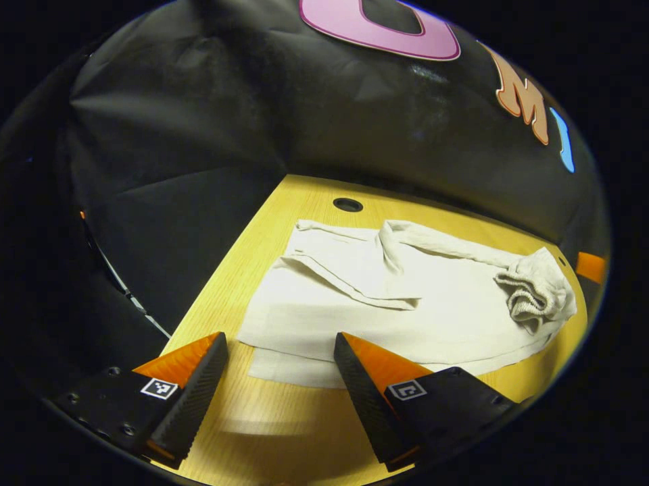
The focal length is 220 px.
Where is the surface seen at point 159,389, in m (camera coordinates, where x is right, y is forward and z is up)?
(-0.065, 0.050, -0.072)

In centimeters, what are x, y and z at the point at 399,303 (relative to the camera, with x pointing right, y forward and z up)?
(7.9, 20.6, -6.9)

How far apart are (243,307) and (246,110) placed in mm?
385

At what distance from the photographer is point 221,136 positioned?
12.73 inches

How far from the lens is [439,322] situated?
0.627 feet

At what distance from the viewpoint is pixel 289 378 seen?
0.139 metres

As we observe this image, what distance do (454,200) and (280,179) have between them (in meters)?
0.415

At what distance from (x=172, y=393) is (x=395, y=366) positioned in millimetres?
113

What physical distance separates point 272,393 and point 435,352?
152 millimetres

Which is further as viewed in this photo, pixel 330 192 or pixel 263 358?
pixel 330 192

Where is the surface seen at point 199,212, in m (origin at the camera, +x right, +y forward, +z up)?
(-0.250, 0.380, 0.072)

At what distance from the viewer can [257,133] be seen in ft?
1.183

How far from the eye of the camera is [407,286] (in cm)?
21.8

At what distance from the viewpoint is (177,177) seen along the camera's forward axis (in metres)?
0.313

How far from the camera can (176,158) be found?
294 mm

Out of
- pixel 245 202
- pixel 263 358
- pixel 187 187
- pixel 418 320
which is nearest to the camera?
pixel 263 358

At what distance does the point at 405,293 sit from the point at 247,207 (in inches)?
14.69

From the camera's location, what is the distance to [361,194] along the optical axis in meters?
0.433

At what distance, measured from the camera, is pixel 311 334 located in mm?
175

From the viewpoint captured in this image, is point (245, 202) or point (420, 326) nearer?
point (420, 326)

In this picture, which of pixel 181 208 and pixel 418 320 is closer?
pixel 418 320

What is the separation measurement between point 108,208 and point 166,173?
0.463 ft

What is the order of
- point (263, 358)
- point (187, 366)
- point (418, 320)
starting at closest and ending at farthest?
point (187, 366) → point (263, 358) → point (418, 320)
